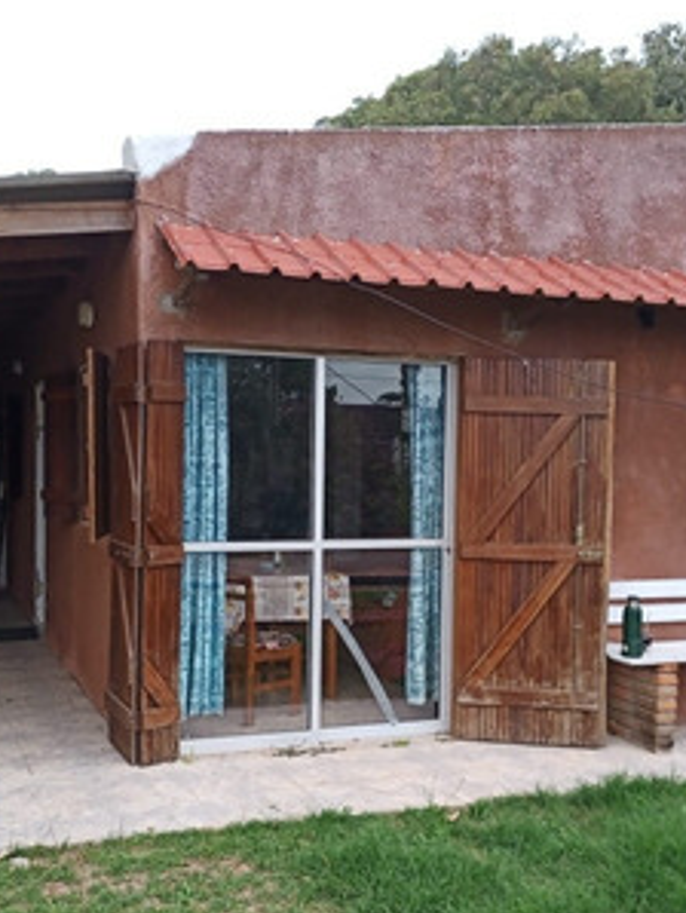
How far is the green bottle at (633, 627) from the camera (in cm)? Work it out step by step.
Edge pixels: (634, 595), (635, 658)
Real size ≈ 39.2 cm
Size in pixels = √((635 - 634)² + (658 - 595)²) = 63 px
Focal length ≈ 1110 px
Depth = focal length × real size / size in pixels = 1110 × 39.2 / 63 = 690.7 cm
